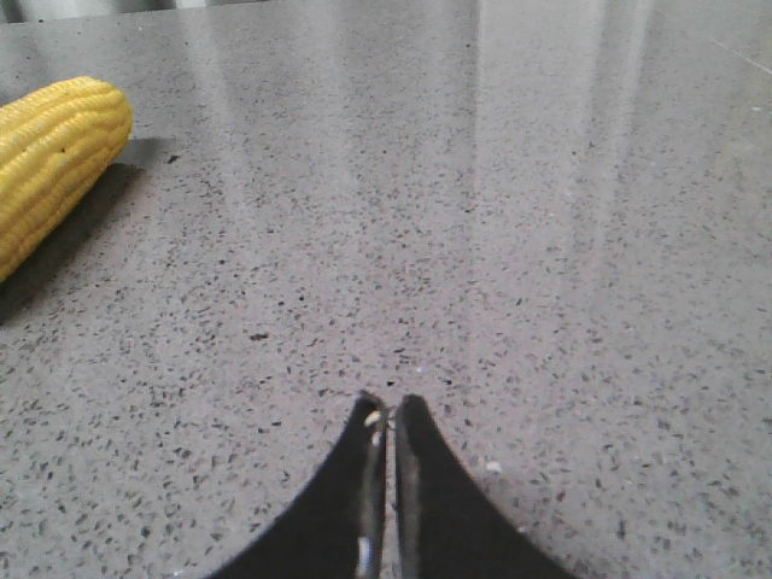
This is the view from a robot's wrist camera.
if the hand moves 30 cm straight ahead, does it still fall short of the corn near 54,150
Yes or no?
no

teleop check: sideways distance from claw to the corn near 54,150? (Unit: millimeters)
Estimate: 136 mm to the left.

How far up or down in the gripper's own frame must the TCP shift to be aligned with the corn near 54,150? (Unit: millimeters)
You'd move 34 mm up.

